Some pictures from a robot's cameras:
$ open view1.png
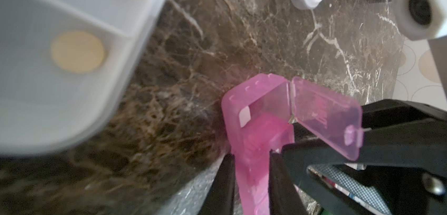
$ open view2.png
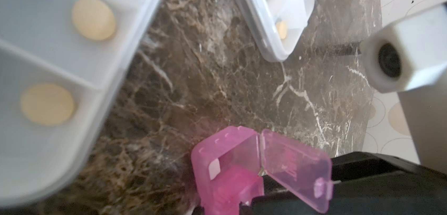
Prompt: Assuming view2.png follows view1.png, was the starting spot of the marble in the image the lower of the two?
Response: No

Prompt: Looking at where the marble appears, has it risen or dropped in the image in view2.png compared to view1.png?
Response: Dropped

